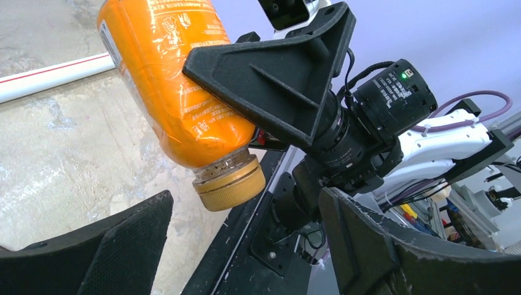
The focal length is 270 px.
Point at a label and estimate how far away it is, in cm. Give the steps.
Location: (389, 85)
Endpoints: (385, 77), (399, 99)
Size in pixels = sqrt((399 - 385)^2 + (99 - 77)^2) = 26 px
Real size ≈ 2.4 cm
Distance from the camera = focal length * real size / size in pixels = 270 * 2.4 / 26 = 24.9 cm
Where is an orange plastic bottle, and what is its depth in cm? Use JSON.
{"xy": [152, 30], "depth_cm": 11.4}
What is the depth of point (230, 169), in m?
0.136
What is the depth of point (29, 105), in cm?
32.0
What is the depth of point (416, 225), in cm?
72.2
